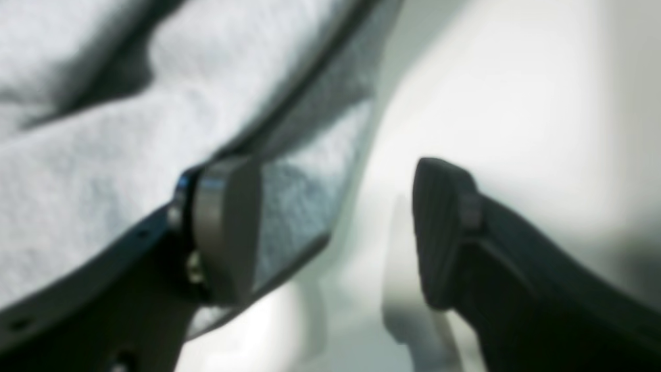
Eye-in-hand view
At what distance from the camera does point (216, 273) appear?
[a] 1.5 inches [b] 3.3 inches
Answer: b
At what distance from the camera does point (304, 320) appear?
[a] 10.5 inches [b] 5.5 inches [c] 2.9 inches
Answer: b
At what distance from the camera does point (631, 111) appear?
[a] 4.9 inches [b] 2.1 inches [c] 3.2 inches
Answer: a
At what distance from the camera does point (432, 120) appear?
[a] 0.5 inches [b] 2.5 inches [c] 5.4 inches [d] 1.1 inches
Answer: c
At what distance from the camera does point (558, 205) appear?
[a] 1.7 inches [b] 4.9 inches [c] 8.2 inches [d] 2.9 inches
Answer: b
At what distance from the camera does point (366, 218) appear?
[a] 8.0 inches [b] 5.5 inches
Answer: b
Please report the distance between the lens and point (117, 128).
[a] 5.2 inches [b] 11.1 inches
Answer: a
